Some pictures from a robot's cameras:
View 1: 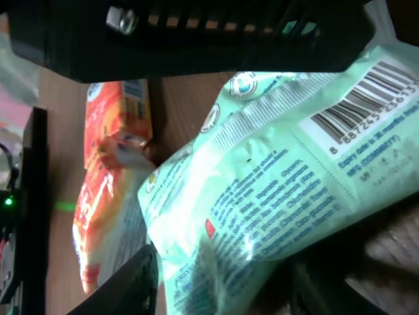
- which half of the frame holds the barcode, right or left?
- Right.
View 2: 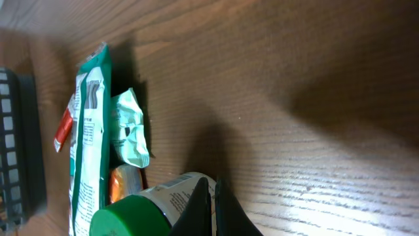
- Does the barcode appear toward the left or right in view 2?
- Left.
